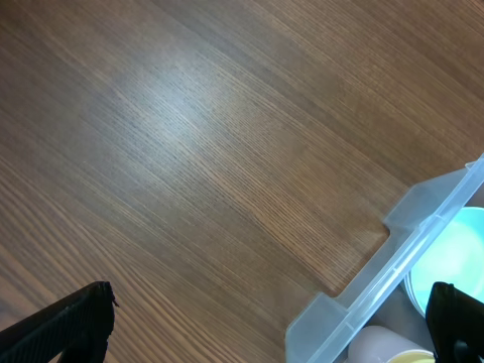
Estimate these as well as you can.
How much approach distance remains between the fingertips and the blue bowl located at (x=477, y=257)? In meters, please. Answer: The blue bowl located at (x=477, y=257): 0.203 m.
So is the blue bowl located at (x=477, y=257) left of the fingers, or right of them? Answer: It's right for the blue bowl located at (x=477, y=257).
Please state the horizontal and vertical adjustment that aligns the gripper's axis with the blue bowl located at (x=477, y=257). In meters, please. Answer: Move 0.216 m to the right and 0.151 m down.
